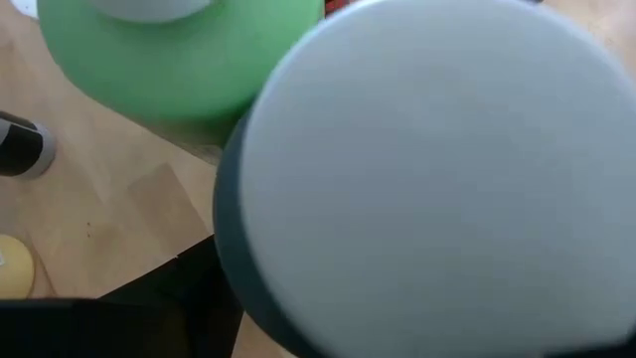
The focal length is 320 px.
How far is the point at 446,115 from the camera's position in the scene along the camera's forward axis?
45mm

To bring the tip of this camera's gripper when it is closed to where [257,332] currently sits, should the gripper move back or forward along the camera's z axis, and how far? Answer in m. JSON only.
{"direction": "forward", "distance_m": 0.063}

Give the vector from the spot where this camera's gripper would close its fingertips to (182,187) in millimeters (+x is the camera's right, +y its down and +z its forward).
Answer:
(-87, -12, 76)

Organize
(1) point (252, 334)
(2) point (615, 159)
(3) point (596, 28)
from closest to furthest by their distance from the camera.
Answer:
(2) point (615, 159) < (1) point (252, 334) < (3) point (596, 28)

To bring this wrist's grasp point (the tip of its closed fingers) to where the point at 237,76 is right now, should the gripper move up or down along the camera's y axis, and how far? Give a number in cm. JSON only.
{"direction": "up", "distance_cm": 3.7}

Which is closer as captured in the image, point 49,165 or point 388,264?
point 388,264

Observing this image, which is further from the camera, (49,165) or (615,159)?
(49,165)

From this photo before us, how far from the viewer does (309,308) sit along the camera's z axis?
43 millimetres

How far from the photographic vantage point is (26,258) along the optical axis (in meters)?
0.17

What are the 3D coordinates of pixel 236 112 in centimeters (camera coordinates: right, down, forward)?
(-1.6, -1.2, 6.3)

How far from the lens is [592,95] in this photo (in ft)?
0.14

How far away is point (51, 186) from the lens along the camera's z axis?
0.19 metres

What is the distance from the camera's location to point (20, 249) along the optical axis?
0.17m

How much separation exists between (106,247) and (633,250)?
8.38 inches

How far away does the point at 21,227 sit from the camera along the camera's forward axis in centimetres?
18.2

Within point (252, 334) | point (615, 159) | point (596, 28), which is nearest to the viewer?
point (615, 159)

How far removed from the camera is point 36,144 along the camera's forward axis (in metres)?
0.18

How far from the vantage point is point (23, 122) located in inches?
6.78

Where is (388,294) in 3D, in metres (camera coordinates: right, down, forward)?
(0.010, 0.016, 0.043)

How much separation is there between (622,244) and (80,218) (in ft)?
0.74

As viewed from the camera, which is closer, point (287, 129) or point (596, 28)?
point (287, 129)

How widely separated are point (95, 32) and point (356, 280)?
59mm

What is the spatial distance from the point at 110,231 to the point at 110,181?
2.9 centimetres

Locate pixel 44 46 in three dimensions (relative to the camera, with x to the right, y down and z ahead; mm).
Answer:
(-170, -81, 200)

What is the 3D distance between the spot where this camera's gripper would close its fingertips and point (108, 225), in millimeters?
148

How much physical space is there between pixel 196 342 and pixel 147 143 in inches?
6.14

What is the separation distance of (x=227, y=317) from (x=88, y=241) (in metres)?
0.15
